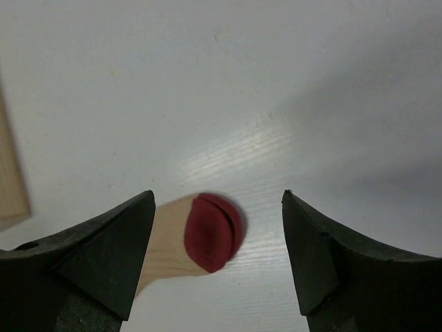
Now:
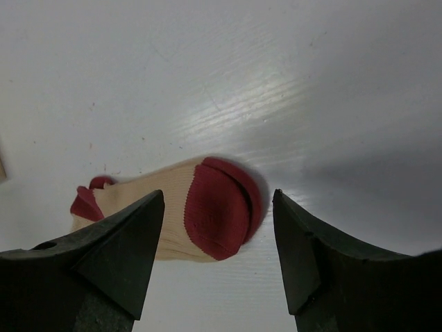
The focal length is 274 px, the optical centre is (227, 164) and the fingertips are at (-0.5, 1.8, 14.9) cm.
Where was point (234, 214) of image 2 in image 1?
[221, 235]
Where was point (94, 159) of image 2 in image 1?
[111, 197]
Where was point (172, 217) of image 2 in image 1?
[174, 240]
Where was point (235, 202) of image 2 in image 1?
[222, 226]
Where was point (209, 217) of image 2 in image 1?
[202, 237]
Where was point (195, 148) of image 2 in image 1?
[192, 187]
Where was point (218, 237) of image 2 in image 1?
[210, 253]
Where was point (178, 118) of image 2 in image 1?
[179, 165]
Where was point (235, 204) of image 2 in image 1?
[222, 228]
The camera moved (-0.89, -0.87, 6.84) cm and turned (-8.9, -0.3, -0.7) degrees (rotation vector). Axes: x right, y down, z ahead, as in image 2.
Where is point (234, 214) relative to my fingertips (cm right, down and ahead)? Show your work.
Same point in image 1: (221, 235)
Lens distortion: small
With the camera's turn undone = (221, 235) rotated by (8.9, 0.3, 0.7) degrees = (222, 191)
Disparity in y = 191 - 214 = -23 px
Pixels from centre = 191 - 164 = 27 px
Depth = (focal length * move down - pixels from centre * move ahead) / disparity = (274 * (-0.87) - 27 * 6.84) / (-23) = (-238.38 - 184.68) / (-23) = -423.06 / (-23) = 18.4 cm
Right of the camera = (x - centre x) * depth / focal length = (234 - 227) * 18.4 / 274 = 0.5 cm
Down from the camera = (y - centre y) * depth / focal length = (214 - 164) * 18.4 / 274 = 3.4 cm
From the fingertips = (right, down, depth) - fingertips = (0.5, 3.4, 18.4) - (-0.5, 1.8, 14.9) = (1.0, 1.6, 3.5) cm
Between the fingers? no
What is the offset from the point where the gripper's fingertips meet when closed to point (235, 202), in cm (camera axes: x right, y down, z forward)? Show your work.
Same point in image 1: (222, 226)
Lens distortion: small
With the camera's turn undone = (222, 226) rotated by (8.9, 0.3, 0.7) degrees = (223, 182)
Disparity in y = 182 - 202 = -20 px
Pixels from centre = 182 - 164 = 18 px
Depth = (focal length * move down - pixels from centre * move ahead) / disparity = (274 * (-0.87) - 18 * 6.84) / (-20) = (-238.38 - 123.12) / (-20) = -361.5 / (-20) = 18.1 cm
Right of the camera = (x - centre x) * depth / focal length = (235 - 227) * 18.1 / 274 = 0.5 cm
Down from the camera = (y - centre y) * depth / focal length = (202 - 164) * 18.1 / 274 = 2.5 cm
From the fingertips = (right, down, depth) - fingertips = (0.5, 2.5, 18.1) - (-0.5, 1.8, 14.9) = (1.0, 0.7, 3.2) cm
Between the fingers? no
